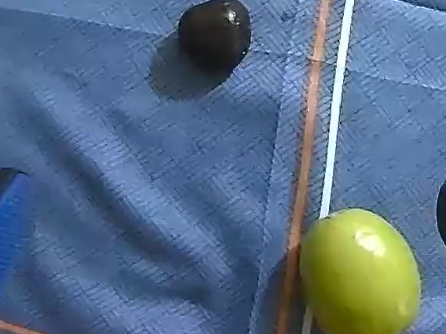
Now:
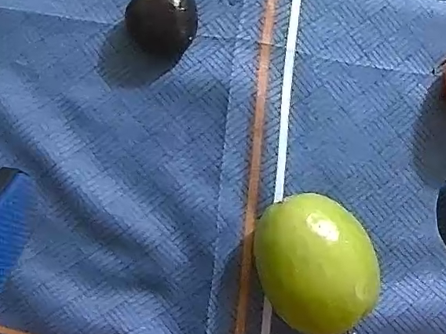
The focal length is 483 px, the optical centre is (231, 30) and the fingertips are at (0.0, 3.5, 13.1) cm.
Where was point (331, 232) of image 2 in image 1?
[378, 248]
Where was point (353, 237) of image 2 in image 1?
[398, 253]
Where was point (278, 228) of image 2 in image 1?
[326, 243]
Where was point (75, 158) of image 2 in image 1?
[123, 168]
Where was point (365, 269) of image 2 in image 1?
[408, 284]
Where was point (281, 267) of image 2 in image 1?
[327, 281]
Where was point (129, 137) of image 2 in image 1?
[178, 149]
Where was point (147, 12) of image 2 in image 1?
[202, 25]
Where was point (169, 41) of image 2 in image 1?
[222, 54]
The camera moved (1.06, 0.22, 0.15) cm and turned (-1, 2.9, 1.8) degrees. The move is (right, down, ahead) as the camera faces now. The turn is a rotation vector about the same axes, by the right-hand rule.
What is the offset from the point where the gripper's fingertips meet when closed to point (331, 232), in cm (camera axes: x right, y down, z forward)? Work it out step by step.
Match in image 1: (378, 248)
Lens distortion: too large to triangulate
Depth by eye ≈ 13.9 cm
Right of the camera ≈ 3.1 cm
Down from the camera ≈ 6.3 cm
Offset = (right, down, depth) - fingertips = (3.1, 6.3, 13.9) - (0.0, 3.5, 13.1) = (3.1, 2.8, 0.8) cm
Would closing now pinch that exact spot? no
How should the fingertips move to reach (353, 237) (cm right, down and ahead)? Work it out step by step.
Match in image 1: (398, 253)
Lens distortion: too large to triangulate
Depth by eye ≈ 14.0 cm
Right of the camera ≈ 3.9 cm
Down from the camera ≈ 6.6 cm
Offset = (right, down, depth) - fingertips = (3.9, 6.6, 14.0) - (0.0, 3.5, 13.1) = (3.9, 3.1, 0.9) cm
Would closing now pinch that exact spot? no
